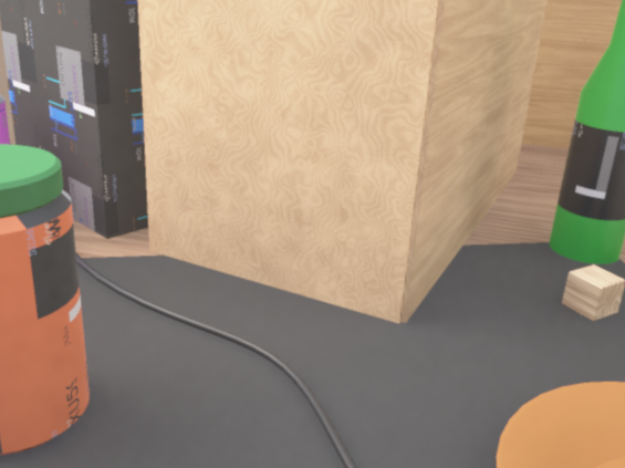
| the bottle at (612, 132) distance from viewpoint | 50.4 cm |
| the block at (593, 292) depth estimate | 45.1 cm |
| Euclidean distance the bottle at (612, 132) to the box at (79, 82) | 42.0 cm |
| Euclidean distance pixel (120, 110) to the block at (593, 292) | 38.1 cm |
